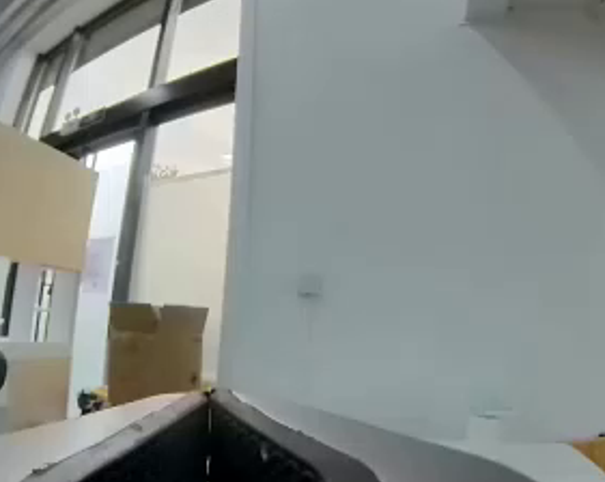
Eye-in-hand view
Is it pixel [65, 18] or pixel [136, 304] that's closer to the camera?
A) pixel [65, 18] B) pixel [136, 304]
B)

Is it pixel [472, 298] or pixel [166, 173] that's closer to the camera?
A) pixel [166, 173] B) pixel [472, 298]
B)

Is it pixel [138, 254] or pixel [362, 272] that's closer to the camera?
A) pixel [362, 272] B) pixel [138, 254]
A)

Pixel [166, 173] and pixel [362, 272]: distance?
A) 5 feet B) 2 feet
A)

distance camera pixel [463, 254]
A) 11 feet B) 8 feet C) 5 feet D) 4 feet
D)

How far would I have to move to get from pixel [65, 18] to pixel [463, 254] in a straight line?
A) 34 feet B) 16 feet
B)

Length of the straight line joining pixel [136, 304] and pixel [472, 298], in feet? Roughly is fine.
4 feet

